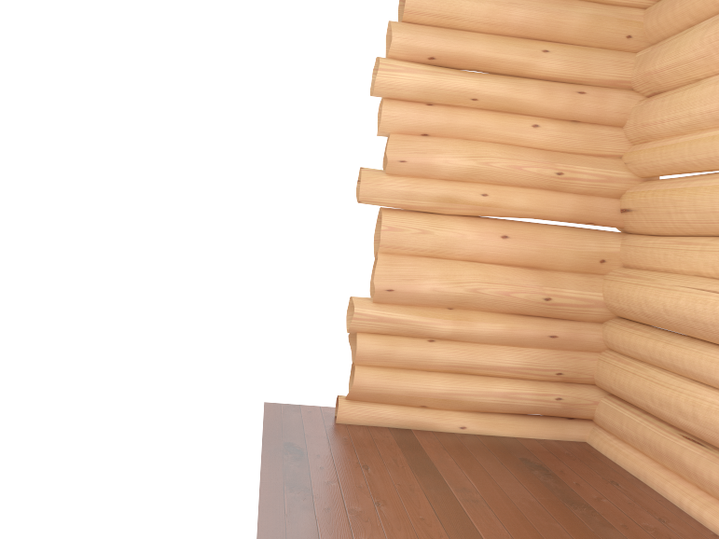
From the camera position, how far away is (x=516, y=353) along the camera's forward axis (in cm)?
760

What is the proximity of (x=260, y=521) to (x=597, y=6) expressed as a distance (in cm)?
537

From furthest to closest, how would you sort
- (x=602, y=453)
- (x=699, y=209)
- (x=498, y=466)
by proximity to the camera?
(x=602, y=453)
(x=498, y=466)
(x=699, y=209)

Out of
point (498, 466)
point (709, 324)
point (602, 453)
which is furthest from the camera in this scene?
point (602, 453)

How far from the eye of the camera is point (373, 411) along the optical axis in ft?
24.6

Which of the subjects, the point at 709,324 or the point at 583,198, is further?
the point at 583,198

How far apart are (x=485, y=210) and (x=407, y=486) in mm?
2797

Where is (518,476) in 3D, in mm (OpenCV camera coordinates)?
(1203, 1570, 6310)

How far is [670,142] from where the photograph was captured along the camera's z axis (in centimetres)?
675

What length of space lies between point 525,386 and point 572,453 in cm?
74

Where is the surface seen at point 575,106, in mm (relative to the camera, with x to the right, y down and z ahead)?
(1956, -1469, 7382)

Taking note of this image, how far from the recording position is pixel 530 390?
7594mm

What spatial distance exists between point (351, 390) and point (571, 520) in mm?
2533

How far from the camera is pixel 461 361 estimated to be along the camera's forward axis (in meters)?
7.53

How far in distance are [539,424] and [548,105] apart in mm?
2924

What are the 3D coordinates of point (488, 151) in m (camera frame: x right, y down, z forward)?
(1.16, -1.06, 7.40)

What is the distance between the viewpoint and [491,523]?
5.21 metres

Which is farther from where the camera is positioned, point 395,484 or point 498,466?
point 498,466

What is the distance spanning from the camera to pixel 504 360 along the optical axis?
298 inches

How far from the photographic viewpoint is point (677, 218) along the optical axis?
6.54m

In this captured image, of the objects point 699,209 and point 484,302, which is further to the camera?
point 484,302

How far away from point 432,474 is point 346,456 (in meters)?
0.69

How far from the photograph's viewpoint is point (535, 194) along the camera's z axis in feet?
24.8
